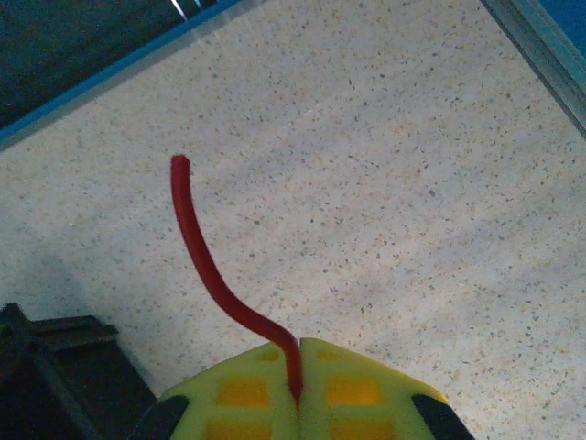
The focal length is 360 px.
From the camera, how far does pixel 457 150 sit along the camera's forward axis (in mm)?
271

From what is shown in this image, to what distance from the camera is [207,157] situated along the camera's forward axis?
0.308 metres

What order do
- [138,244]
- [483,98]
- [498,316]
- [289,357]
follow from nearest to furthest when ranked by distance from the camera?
[289,357], [498,316], [483,98], [138,244]

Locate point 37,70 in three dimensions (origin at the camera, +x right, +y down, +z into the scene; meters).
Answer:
(-0.237, -0.142, 0.327)

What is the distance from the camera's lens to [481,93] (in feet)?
0.905

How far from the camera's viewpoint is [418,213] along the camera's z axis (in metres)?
0.268

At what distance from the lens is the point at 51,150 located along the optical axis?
33.9 centimetres

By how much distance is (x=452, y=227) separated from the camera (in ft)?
0.860

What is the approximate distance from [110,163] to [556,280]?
14.52 inches

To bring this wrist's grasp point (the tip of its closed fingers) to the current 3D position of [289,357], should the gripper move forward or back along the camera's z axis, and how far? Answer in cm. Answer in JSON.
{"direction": "back", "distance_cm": 2.2}

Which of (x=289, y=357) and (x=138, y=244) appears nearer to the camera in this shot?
(x=289, y=357)

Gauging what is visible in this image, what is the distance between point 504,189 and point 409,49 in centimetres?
13.6

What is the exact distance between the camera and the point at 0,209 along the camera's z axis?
1.105ft

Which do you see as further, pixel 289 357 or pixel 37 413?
pixel 37 413

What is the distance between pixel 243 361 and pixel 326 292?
0.648 feet

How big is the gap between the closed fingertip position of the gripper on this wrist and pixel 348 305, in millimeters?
178

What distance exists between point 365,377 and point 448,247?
0.701 ft

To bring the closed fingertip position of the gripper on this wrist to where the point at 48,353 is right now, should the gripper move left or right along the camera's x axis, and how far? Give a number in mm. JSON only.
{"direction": "left", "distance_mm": 152}

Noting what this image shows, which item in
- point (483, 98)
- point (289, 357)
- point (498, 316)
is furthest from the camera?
point (483, 98)

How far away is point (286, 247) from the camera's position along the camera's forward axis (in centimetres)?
28.1

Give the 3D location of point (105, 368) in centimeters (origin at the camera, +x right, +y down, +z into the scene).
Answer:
(-13.6, 10.4, 25.7)

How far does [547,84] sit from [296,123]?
0.195m

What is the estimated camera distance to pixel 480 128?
271 mm

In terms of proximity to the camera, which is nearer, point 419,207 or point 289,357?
point 289,357

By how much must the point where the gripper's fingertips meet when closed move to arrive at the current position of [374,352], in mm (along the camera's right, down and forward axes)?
(56, 58, 163)

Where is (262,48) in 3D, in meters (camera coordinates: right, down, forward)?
(-0.029, -0.156, 0.318)

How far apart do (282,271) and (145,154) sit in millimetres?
164
